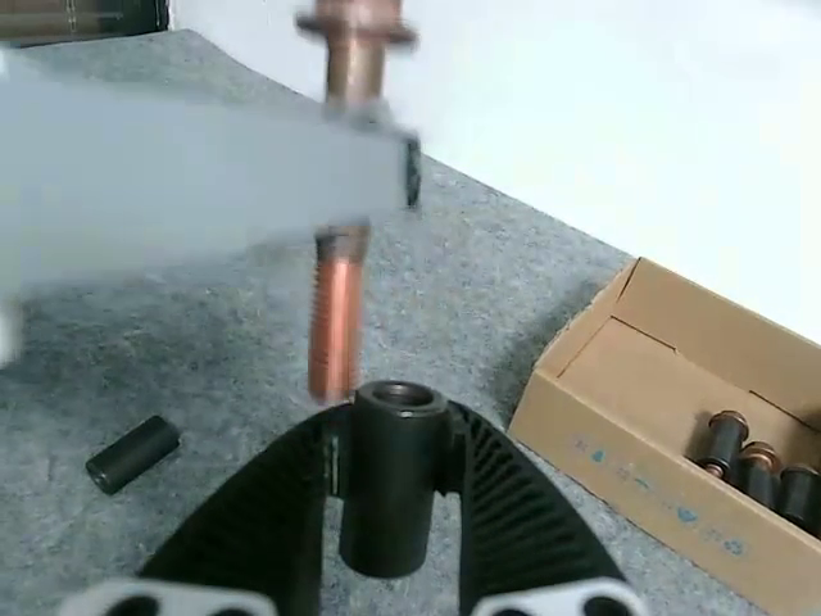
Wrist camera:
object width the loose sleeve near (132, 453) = 2 centimeters
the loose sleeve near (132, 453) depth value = 24 centimeters
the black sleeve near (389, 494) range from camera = 12 centimeters
